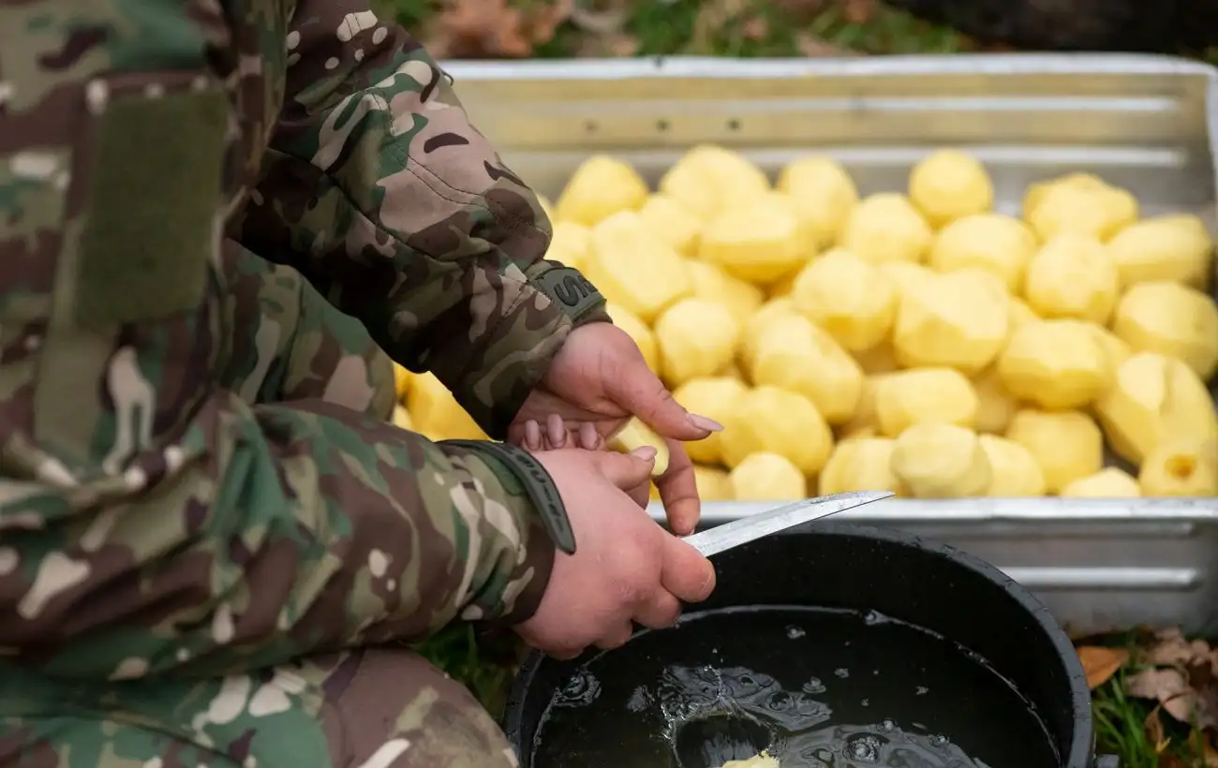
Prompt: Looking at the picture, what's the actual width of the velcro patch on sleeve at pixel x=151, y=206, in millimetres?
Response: 57 millimetres

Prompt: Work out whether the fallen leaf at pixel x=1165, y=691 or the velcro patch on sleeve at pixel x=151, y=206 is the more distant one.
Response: the fallen leaf

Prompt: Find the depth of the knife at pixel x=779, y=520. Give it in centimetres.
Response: 104.1 centimetres

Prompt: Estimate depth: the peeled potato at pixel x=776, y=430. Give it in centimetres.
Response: 125.9 centimetres

